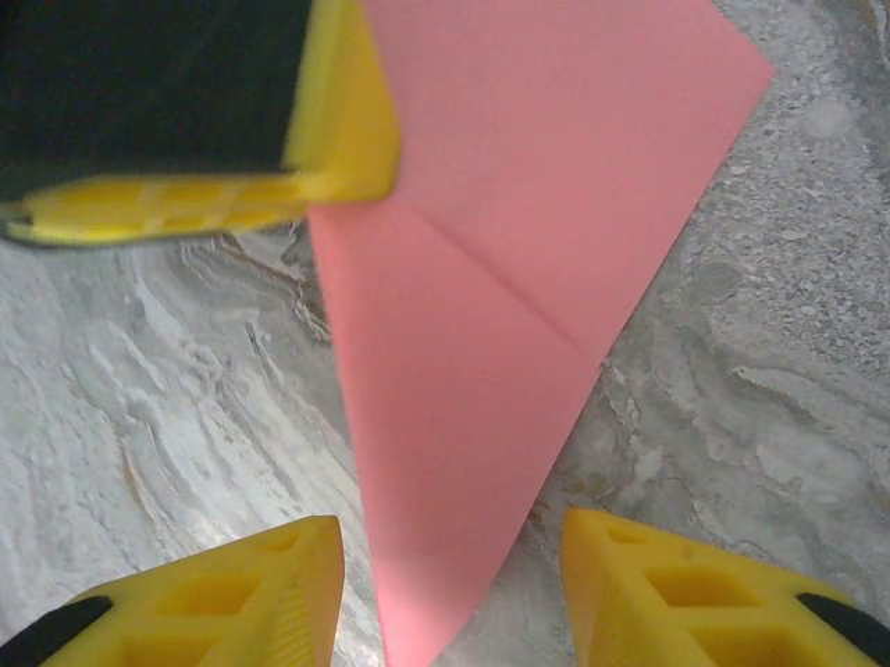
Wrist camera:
Q1. Estimate the straight-line distance from the gripper tips to the paper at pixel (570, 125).
A1. approx 119 millimetres

